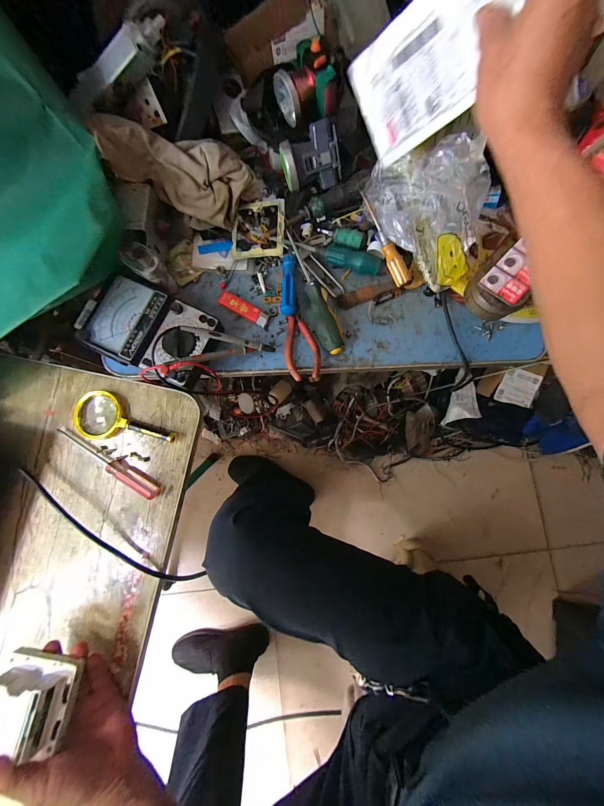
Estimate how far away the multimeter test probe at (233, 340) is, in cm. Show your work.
Edge pixels: (179, 326), (275, 350)
Real span parallel to the image plane ≈ 13.9 cm
Apparent span = sqrt((275 - 179)^2 + (350 - 326)^2) = 99 px
Focal length ≈ 290 px
Depth = focal length * real span / apparent span = 290 * 13.9 / 99 = 40.7 cm
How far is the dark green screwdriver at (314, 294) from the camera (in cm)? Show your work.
Edge pixels: (288, 233), (334, 355)
Real span parallel to the image plane ≈ 19.2 cm
Apparent span = sqrt((334 - 288)^2 + (355 - 233)^2) = 130 px
Depth = focal length * real span / apparent span = 290 * 19.2 / 130 = 42.8 cm
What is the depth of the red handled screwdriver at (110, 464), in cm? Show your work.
Edge pixels: (61, 428), (158, 495)
Real span parallel to the image plane ≈ 16.3 cm
Apparent span = sqrt((158 - 61)^2 + (495 - 428)^2) = 118 px
Depth = focal length * real span / apparent span = 290 * 16.3 / 118 = 40.1 cm
